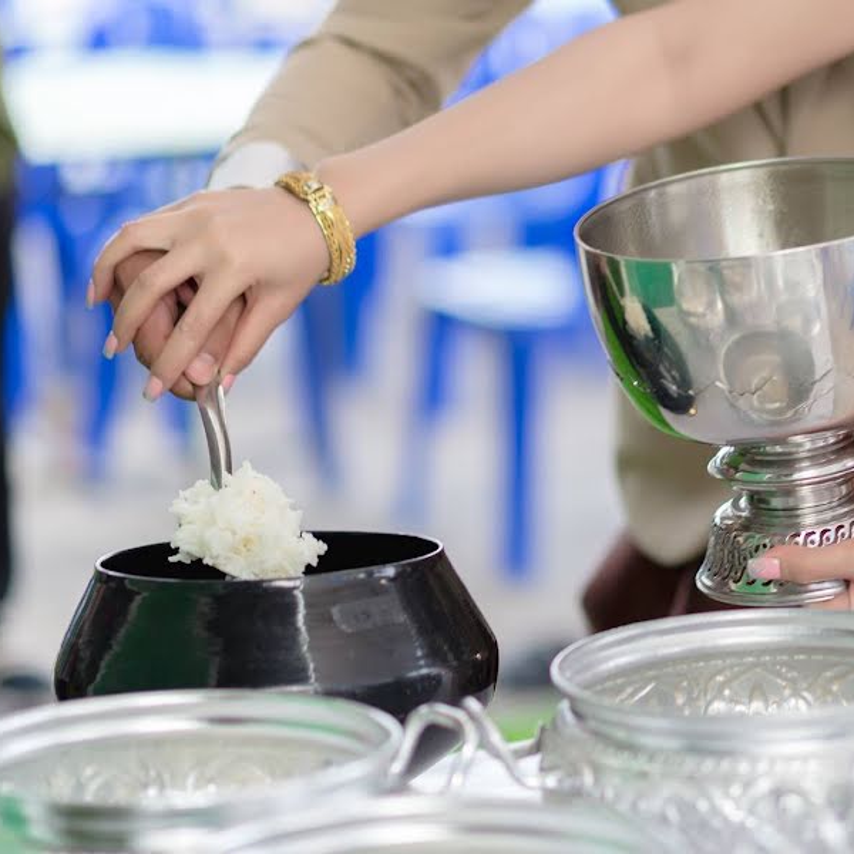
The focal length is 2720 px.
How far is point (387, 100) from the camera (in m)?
1.95
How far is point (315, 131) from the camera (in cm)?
185.5
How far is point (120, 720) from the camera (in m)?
1.21
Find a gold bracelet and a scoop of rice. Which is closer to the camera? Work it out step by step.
Gold bracelet: pixel (325, 221), depth ≈ 159.5 cm
Scoop of rice: pixel (242, 528), depth ≈ 137.5 cm
Comparison: 137.5 < 159.5
Closer: scoop of rice
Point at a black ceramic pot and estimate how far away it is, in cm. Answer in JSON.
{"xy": [285, 626], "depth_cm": 128.4}
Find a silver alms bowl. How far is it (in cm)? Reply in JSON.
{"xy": [773, 333], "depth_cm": 133.9}
